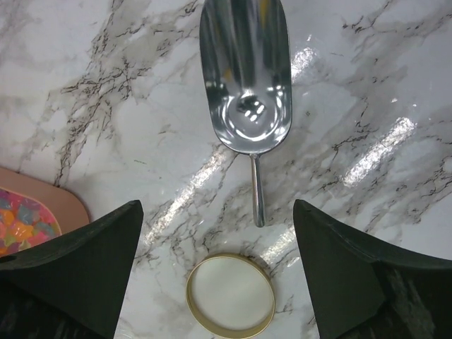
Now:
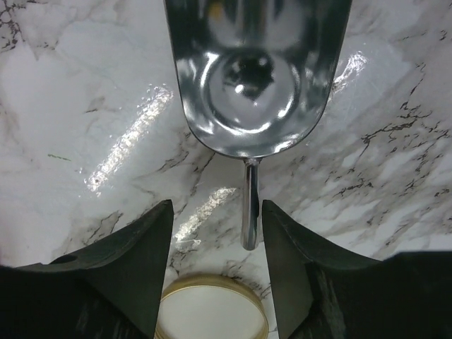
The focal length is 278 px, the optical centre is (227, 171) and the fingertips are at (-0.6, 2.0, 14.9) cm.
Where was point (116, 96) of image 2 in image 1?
[176, 123]
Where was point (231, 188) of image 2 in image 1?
[245, 183]
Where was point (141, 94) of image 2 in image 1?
[191, 122]
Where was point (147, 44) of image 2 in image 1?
[195, 93]
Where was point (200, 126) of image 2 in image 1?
[223, 136]
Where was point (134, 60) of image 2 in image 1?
[188, 102]
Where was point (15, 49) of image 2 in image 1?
[126, 99]
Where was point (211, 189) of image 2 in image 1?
[232, 184]
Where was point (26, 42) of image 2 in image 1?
[133, 96]
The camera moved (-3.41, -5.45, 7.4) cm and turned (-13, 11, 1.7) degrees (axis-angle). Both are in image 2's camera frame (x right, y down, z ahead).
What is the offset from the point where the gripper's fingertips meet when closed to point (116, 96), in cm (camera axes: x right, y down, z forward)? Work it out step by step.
Same point in image 1: (176, 123)
Lens distortion: small
With the camera's turn undone = (176, 123) rotated by (13, -11, -1.7) degrees = (109, 52)
Disparity in y = 52 − 96 = -44 px
Pixels from centre = 52 − 171 = -119 px
Depth = (focal length × move down − pixels from centre × move ahead) / disparity = (278 × (-5.45) − (-119) × 7.4) / (-44) = (-1515.1 − (-880.6)) / (-44) = -634.5 / (-44) = 14.4 cm
Right of the camera = (x − centre x) × depth / focal length = (116 − 227) × 14.4 / 278 = -5.7 cm
Down from the camera = (y − centre y) × depth / focal length = (96 − 171) × 14.4 / 278 = -3.9 cm
From the fingertips = (right, down, depth) − fingertips = (-5.7, -3.9, 14.4) − (-0.6, 2.0, 14.9) = (-5.1, -5.9, -0.5) cm
Would closing now pinch that exact spot? no
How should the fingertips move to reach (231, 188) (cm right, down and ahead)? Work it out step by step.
Same point in image 1: (245, 183)
Lens distortion: small
With the camera's turn undone = (245, 183) rotated by (13, -11, -1.7) degrees = (190, 119)
Disparity in y = 119 − 188 = -69 px
Pixels from centre = 119 − 171 = -52 px
Depth = (focal length × move down − pixels from centre × move ahead) / disparity = (278 × (-5.45) − (-52) × 7.4) / (-69) = (-1515.1 − (-384.8)) / (-69) = -1130.3 / (-69) = 16.4 cm
Right of the camera = (x − centre x) × depth / focal length = (231 − 227) × 16.4 / 278 = 0.2 cm
Down from the camera = (y − centre y) × depth / focal length = (188 − 171) × 16.4 / 278 = 1.0 cm
From the fingertips = (right, down, depth) − fingertips = (0.2, 1.0, 16.4) − (-0.6, 2.0, 14.9) = (0.8, -1.0, 1.5) cm
Would closing now pinch that exact spot? no
